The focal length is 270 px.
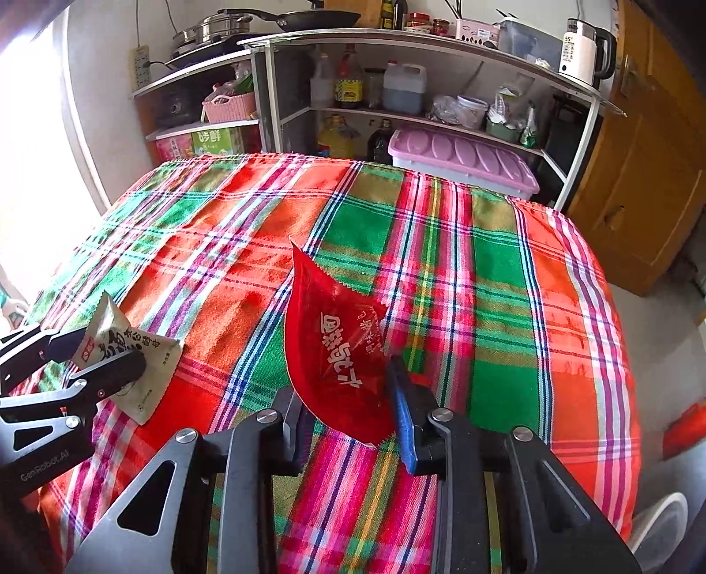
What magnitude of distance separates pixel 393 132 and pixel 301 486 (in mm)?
1165

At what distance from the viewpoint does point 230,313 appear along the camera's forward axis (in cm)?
14.6

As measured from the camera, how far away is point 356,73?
30.63 inches

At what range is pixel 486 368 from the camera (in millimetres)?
128

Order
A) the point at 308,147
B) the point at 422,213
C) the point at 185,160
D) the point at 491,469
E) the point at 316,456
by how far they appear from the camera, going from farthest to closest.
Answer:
the point at 308,147, the point at 185,160, the point at 422,213, the point at 316,456, the point at 491,469

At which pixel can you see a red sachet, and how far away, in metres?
[336, 336], 0.096 metres

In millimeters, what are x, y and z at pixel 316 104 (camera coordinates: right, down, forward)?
(-139, -778, 892)

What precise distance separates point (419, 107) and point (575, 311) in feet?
3.254

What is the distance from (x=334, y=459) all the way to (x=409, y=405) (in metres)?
0.049

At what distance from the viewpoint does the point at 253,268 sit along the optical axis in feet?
0.557

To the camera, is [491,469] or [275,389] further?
[275,389]

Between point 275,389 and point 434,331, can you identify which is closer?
point 275,389

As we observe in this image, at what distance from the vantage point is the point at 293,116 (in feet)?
2.734

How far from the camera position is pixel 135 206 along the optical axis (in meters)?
0.239

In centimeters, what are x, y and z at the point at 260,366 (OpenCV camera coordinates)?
(-4.5, 3.5, 12.8)

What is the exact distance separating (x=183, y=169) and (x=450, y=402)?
37.5cm

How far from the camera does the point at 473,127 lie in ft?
2.664

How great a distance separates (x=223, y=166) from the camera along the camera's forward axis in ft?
0.881
